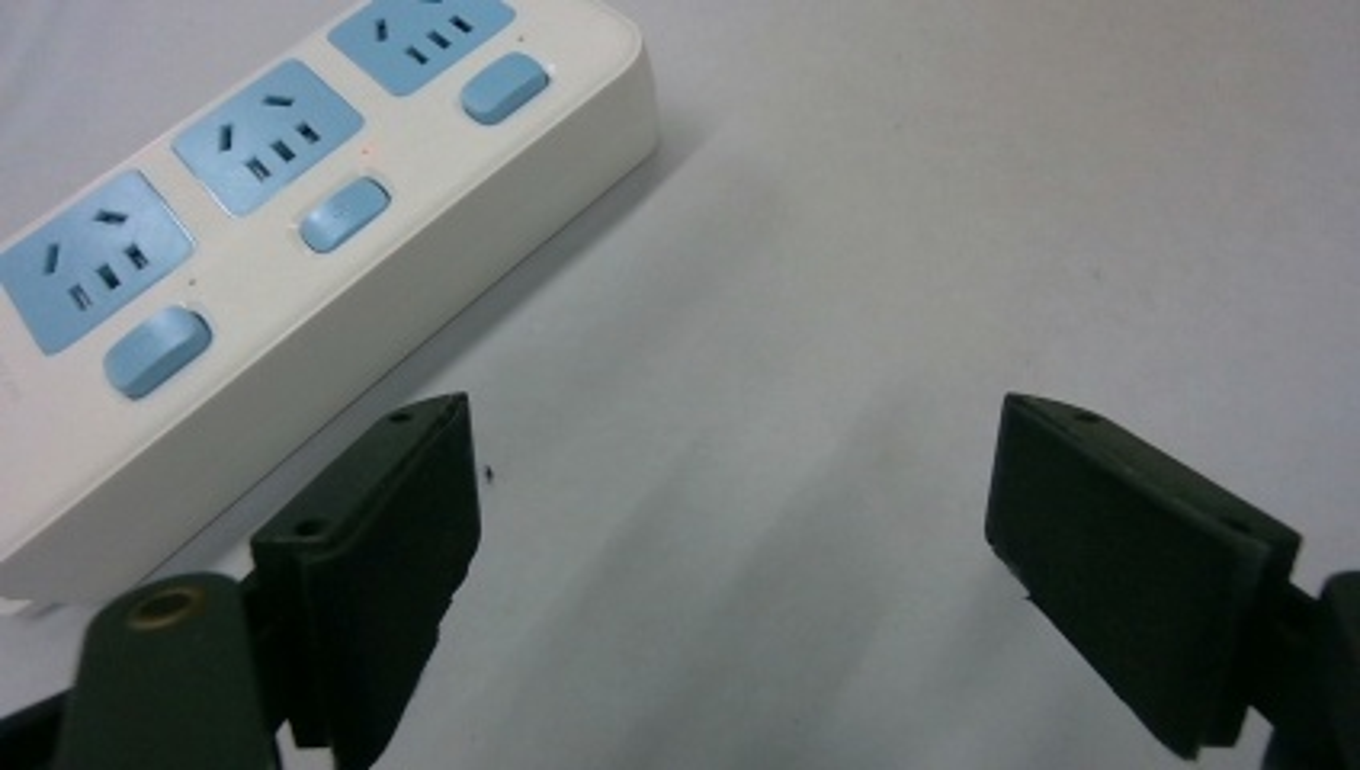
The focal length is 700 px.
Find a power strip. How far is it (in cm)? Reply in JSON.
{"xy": [251, 264], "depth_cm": 13.5}
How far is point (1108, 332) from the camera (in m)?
0.14
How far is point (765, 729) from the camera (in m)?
0.12
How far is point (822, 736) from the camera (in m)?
0.12
